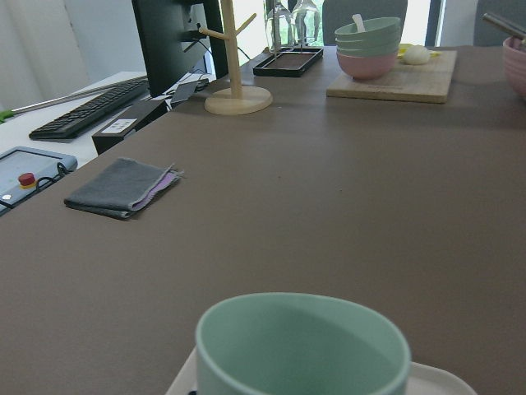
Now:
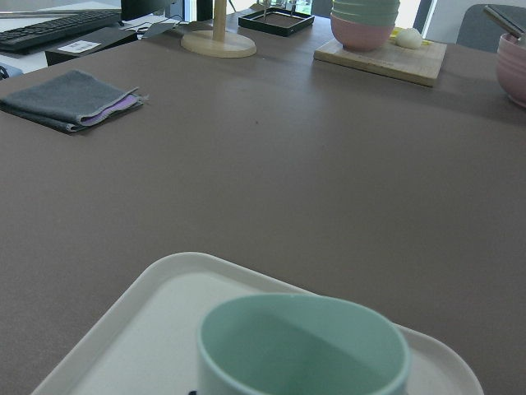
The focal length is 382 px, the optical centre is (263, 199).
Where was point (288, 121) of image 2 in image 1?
[308, 170]
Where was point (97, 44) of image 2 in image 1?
[133, 120]
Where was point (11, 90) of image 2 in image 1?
[73, 189]
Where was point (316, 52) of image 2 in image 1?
[328, 90]
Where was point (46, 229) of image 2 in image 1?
[120, 312]
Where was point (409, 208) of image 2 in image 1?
[427, 242]
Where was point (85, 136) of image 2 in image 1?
[137, 219]
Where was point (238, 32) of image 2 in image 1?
[254, 83]
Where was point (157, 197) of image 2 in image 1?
[203, 268]
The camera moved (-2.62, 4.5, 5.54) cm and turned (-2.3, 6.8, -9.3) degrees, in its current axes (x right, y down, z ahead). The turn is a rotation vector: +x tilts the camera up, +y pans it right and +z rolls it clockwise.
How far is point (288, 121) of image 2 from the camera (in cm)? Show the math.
Same point in image 1: (308, 170)
Lens distortion: small
Without the rotation = (308, 170) rotated by (2.3, -6.8, 9.3) degrees = (268, 159)
Parallax in y = 159 - 121 = 38 px
Pixels from centre = 159 - 199 = -40 px
Depth = (focal length × move down - pixels from centre × move ahead) / parallax = (382 × 4.5 - (-40) × 5.54) / 38 = (1719 - (-221.6)) / 38 = 1940.6 / 38 = 51.1 cm
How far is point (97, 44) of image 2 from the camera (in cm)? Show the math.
Same point in image 1: (133, 120)
Lens distortion: small
Without the rotation = (133, 120) rotated by (2.3, -6.8, 9.3) degrees = (95, 75)
Parallax in y = 75 - 44 = 31 px
Pixels from centre = 75 - 199 = -124 px
Depth = (focal length × move down - pixels from centre × move ahead) / parallax = (382 × 4.5 - (-124) × 5.54) / 31 = (1719 - (-686.96)) / 31 = 2405.96 / 31 = 77.6 cm
